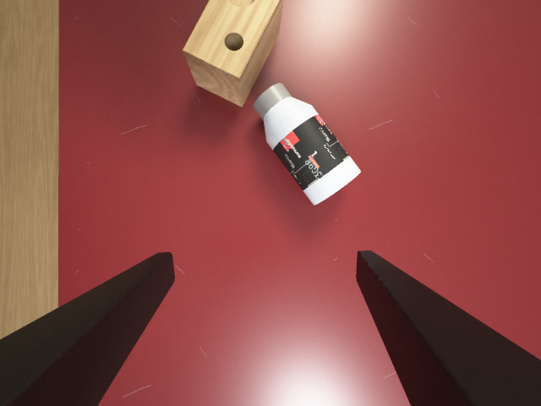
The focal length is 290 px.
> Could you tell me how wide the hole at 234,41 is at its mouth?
1.4 centimeters.
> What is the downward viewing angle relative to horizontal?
85 degrees.
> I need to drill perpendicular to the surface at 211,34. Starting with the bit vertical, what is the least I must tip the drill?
0 degrees.
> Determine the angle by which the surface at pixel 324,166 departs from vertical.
79 degrees.
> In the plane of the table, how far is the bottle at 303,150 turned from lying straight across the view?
53 degrees.
